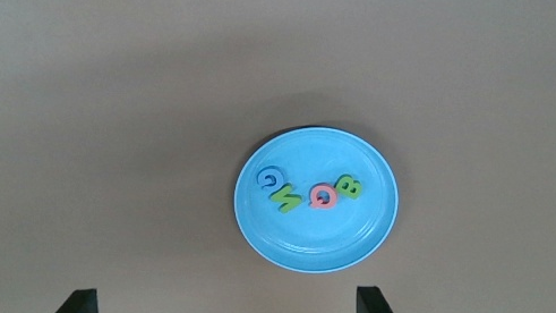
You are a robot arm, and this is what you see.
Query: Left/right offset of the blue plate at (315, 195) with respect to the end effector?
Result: Just about 3 in to the right.
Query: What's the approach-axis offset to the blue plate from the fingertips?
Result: Approx. 15 in.
